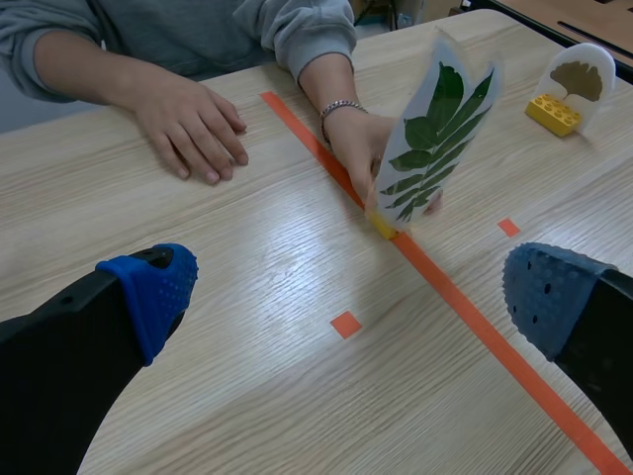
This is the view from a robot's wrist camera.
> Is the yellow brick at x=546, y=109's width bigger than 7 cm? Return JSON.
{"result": false}
